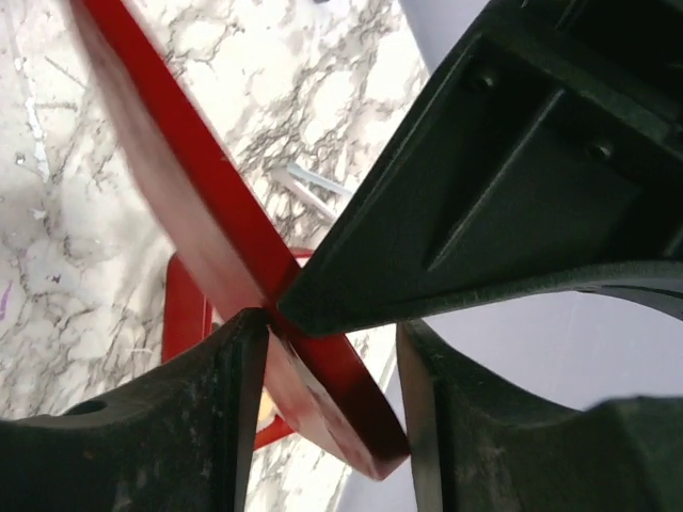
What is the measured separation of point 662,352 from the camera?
1.929 feet

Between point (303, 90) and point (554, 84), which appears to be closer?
point (554, 84)

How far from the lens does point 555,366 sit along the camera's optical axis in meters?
0.642

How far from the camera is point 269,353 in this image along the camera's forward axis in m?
0.161

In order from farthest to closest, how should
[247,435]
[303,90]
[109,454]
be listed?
1. [303,90]
2. [247,435]
3. [109,454]

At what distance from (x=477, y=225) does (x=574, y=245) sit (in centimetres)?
2.2

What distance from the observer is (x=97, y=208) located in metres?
0.341

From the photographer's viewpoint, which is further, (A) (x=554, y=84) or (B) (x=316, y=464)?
(B) (x=316, y=464)

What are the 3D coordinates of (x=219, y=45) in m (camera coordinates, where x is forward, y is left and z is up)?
(0.405, 0.107, 0.184)

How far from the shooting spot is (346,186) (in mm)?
578

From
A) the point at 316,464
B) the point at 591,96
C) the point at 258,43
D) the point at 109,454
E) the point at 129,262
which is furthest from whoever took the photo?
the point at 316,464

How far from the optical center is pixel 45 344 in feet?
1.066

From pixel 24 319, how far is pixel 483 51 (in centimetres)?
33.6

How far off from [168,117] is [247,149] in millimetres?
337

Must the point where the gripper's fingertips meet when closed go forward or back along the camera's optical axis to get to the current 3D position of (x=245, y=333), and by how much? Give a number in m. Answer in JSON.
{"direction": "back", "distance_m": 0.032}

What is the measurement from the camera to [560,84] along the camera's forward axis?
0.305ft

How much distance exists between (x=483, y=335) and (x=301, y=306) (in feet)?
2.159

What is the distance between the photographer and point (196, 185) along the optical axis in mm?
121

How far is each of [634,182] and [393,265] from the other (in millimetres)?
57

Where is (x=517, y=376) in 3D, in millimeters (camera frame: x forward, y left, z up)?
(660, -253, -173)

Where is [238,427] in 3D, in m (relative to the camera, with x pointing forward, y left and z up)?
(0.108, 0.024, -0.040)

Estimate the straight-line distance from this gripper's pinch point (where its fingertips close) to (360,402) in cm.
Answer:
3.3

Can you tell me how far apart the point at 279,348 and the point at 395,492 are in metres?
0.611

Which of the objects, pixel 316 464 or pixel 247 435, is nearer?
pixel 247 435

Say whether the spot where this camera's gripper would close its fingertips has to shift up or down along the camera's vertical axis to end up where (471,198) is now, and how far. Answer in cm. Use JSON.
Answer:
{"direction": "up", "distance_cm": 3.3}

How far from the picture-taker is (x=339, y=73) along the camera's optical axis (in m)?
0.538

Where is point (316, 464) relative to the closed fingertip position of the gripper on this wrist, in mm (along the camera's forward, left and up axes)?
(463, 30, -257)
